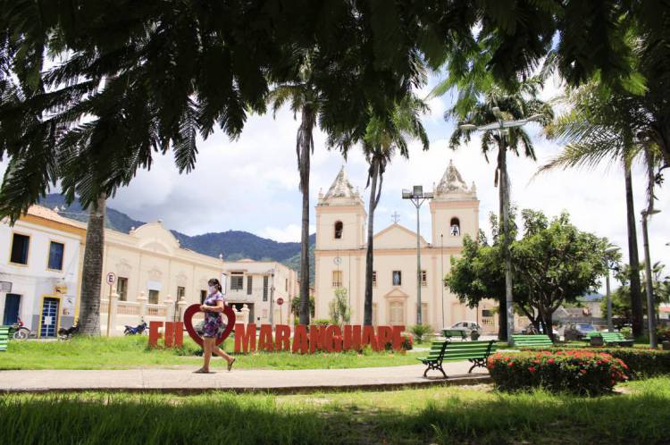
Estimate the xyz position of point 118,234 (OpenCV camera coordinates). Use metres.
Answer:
(-13.93, 0.78, 36.41)

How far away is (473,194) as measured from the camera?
2279 inches

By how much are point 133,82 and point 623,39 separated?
279 centimetres

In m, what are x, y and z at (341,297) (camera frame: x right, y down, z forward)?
(0.53, 5.91, 44.88)

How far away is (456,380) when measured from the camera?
1039cm

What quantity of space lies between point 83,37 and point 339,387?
7160mm

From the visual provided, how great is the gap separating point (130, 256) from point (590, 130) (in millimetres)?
32746

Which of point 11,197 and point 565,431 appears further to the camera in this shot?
point 565,431

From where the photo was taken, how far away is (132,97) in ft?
9.70

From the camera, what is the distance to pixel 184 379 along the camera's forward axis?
30.6 ft

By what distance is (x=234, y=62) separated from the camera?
2.97m

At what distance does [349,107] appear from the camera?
354 cm

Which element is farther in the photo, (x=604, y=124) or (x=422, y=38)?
(x=604, y=124)

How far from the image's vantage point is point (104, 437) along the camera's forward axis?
12.0 ft

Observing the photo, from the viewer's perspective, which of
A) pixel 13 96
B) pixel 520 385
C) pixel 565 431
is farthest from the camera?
pixel 520 385

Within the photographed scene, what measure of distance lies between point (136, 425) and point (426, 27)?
3.27 m

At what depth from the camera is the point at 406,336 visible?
21219 mm

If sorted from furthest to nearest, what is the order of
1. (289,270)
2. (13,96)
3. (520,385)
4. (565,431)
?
(289,270) → (520,385) → (565,431) → (13,96)

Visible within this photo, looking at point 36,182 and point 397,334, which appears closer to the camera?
point 36,182

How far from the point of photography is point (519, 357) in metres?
8.92

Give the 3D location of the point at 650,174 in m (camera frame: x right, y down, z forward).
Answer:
(7.93, -1.20, 14.21)

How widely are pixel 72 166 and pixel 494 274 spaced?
3014 centimetres

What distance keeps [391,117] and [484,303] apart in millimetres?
54920
